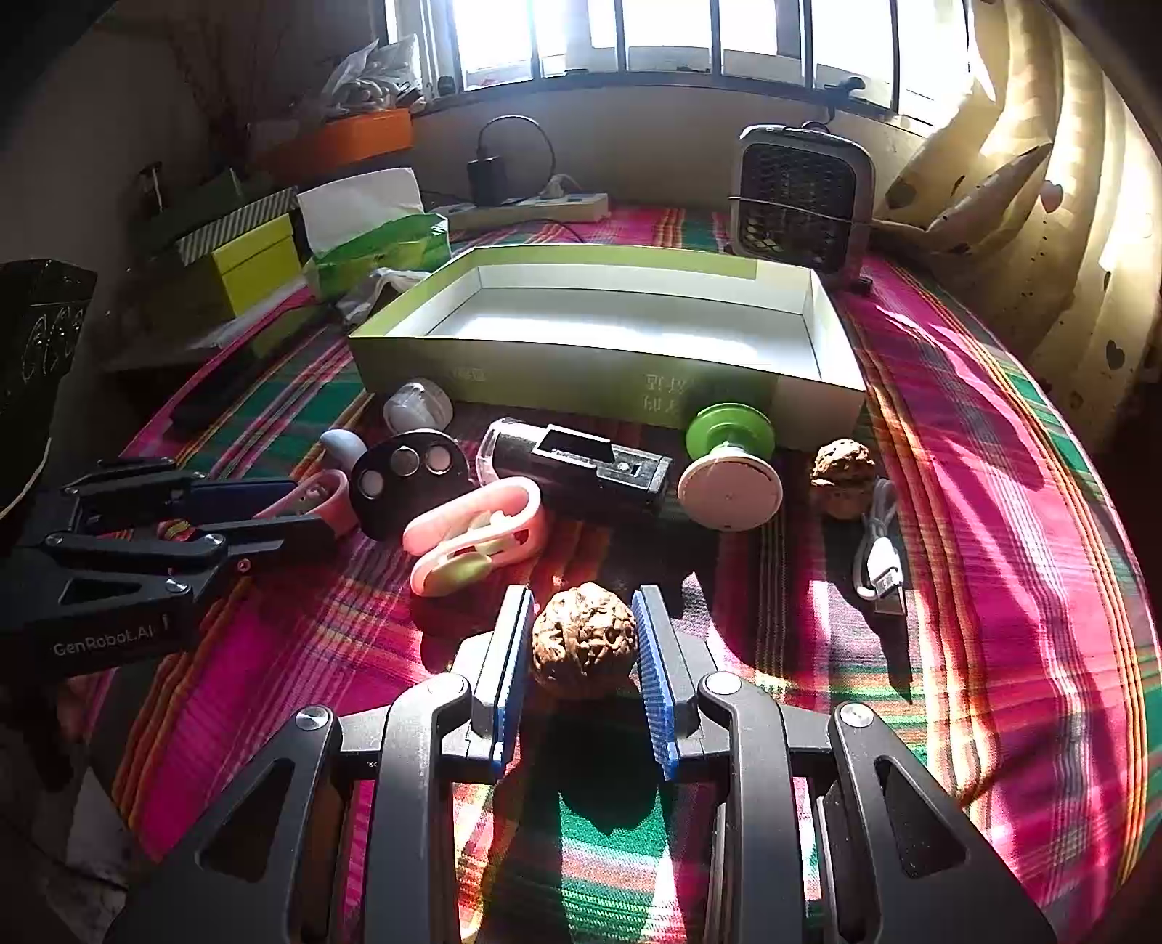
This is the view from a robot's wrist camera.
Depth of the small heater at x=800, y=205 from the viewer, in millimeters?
Roughly 260 mm.
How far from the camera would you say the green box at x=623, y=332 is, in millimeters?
Approximately 244 mm.
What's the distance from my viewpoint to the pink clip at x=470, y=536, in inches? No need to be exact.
5 in, roughly.
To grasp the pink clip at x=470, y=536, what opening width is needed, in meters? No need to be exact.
0.03 m or so.
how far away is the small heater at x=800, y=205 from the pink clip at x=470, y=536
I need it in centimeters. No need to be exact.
Straight line: 33 cm.
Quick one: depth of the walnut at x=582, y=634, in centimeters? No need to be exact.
Estimated at 10 cm.
